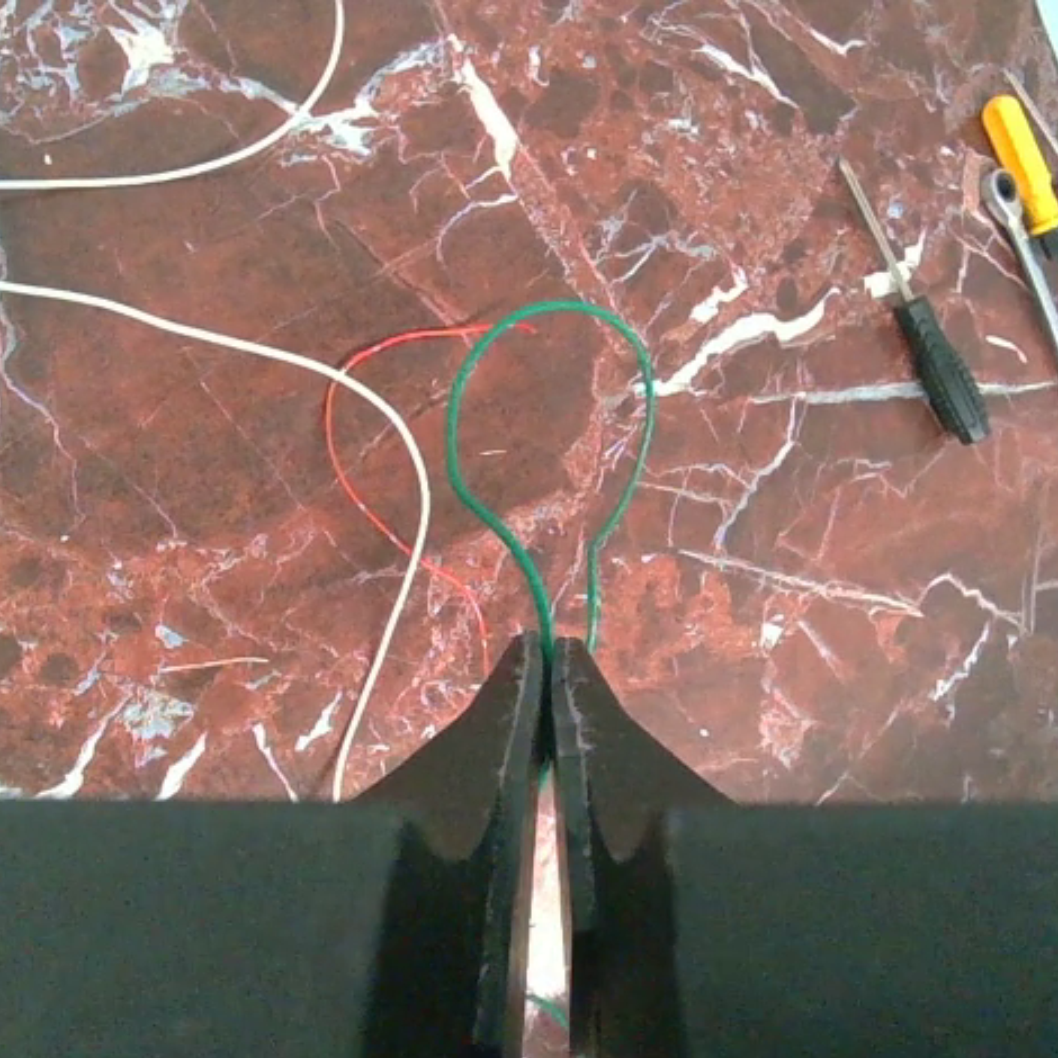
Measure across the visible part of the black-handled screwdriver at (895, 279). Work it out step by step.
True span ~ 14.4 cm
Endpoints: (837, 162), (976, 440)
Span in pixels = sqrt((976 - 837)**2 + (440 - 162)**2) = 311 px
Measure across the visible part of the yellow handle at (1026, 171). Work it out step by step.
True span ~ 7.2 cm
Endpoints: (995, 98), (1050, 228)
Span in pixels = sqrt((1050 - 995)**2 + (228 - 98)**2) = 141 px
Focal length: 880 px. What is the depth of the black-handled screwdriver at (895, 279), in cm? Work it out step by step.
Depth = focal length * true span / span in pixels = 880 * 14.4 / 311 = 40.7 cm
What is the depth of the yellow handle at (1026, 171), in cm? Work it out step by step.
Depth = focal length * true span / span in pixels = 880 * 7.2 / 141 = 44.9 cm
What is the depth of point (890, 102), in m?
0.42
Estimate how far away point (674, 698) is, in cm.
33.9
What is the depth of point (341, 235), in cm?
29.3
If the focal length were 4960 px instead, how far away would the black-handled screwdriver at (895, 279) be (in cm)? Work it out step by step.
Depth = focal length * true span / span in pixels = 4960 * 14.4 / 311 = 229.7 cm
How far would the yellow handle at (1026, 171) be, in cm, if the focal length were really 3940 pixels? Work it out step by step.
Depth = focal length * true span / span in pixels = 3940 * 7.2 / 141 = 201.2 cm
